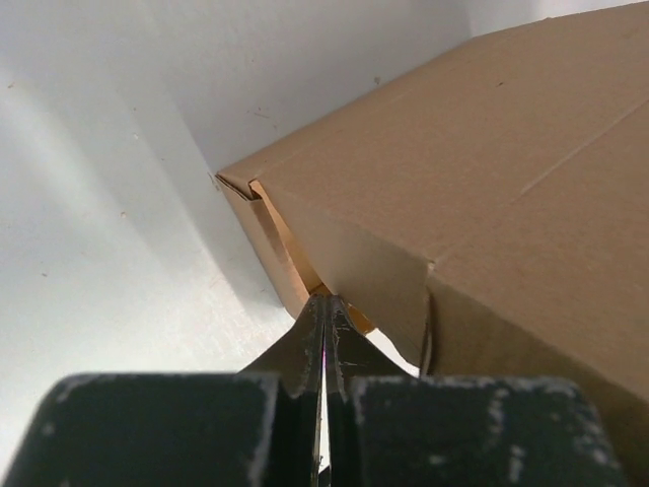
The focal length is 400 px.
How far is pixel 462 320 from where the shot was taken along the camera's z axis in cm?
7.5

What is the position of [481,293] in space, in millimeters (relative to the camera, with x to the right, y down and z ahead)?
(26, 7, 69)

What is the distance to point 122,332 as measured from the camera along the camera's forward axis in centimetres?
18.2

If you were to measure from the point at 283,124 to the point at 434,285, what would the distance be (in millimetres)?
137

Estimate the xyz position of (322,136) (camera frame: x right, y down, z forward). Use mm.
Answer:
(-3, -49, 169)

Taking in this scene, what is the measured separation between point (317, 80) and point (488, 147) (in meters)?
0.110

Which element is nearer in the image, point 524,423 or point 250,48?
point 524,423

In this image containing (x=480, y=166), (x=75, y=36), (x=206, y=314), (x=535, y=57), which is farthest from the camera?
(x=206, y=314)

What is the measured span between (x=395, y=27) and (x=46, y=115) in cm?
16.5

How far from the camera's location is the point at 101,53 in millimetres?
144

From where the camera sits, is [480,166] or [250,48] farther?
[250,48]

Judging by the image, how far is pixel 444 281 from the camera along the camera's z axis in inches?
2.92

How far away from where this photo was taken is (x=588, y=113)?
0.351 ft

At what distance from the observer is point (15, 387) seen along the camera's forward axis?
16.5 centimetres

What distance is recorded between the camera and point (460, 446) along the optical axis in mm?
30

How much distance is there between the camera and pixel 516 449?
0.097 feet

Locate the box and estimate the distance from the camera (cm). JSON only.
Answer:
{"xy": [487, 183], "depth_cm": 9.5}
